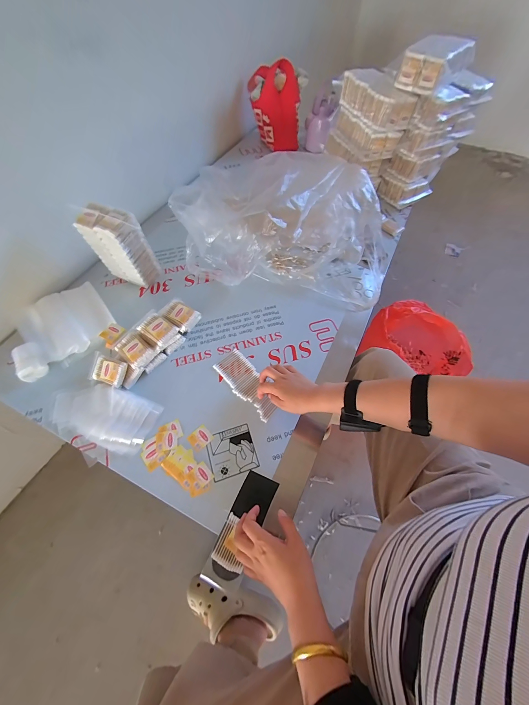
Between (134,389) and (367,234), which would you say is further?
(367,234)

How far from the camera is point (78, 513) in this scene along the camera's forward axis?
2.824 ft

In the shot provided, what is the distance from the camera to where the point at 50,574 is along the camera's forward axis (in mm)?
776

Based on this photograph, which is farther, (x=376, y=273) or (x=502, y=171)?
(x=502, y=171)

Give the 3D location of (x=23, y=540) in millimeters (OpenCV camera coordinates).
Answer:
(-713, 557, 805)

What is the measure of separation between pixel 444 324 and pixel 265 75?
3.670 ft

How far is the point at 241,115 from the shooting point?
1175 mm

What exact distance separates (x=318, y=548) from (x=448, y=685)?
78.3 centimetres

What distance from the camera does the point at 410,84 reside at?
708mm

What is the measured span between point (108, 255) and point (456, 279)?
1.573m

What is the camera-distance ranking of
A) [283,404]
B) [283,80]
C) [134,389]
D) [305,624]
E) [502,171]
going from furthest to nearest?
[502,171]
[283,80]
[134,389]
[283,404]
[305,624]

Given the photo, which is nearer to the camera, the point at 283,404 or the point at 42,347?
the point at 283,404

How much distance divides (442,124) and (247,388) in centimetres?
91.2

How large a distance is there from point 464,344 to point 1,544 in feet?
5.328

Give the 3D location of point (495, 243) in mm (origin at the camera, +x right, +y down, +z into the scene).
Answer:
(1365, -645, 1610)

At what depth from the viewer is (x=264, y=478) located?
1.736ft

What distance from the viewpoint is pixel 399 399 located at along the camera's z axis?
1.286 feet

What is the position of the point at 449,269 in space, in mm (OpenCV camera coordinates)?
(972, -433, 1426)

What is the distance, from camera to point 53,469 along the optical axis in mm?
908

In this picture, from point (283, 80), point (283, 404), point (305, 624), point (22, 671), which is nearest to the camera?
point (305, 624)

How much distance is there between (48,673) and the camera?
675 millimetres

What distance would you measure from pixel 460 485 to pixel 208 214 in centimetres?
75.4

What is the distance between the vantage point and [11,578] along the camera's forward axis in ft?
2.466
